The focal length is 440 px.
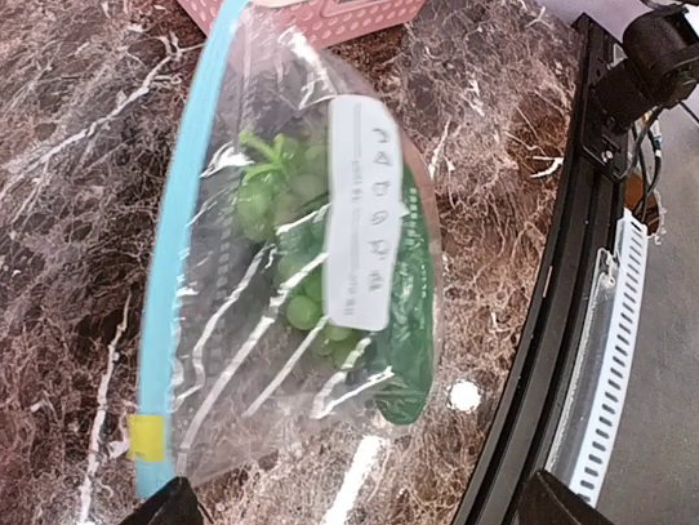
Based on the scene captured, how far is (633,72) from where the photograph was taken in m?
0.361

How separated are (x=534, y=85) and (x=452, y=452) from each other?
0.361 meters

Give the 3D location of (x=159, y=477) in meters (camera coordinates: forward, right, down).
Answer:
(0.118, -0.059, 0.067)

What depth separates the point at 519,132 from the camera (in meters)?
0.374

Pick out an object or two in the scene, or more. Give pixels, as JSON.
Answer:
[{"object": "zipper", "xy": [172, 247]}, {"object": "bag", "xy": [292, 280]}]

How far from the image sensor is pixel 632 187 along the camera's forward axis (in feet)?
1.342

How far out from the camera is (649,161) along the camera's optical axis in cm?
42.9

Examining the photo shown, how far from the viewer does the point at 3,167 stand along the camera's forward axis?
9.06 inches

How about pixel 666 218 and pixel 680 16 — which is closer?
pixel 680 16

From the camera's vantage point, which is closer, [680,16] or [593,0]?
[680,16]

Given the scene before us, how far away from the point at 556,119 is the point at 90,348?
44.6cm

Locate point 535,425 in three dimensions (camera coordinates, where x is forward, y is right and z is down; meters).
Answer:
(0.286, 0.135, 0.117)

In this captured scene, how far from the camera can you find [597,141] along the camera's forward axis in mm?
398

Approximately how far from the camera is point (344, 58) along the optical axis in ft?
1.114

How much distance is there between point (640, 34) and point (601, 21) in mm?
267

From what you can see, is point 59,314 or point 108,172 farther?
point 108,172

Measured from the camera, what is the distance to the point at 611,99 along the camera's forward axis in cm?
39.7

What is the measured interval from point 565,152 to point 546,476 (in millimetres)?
380
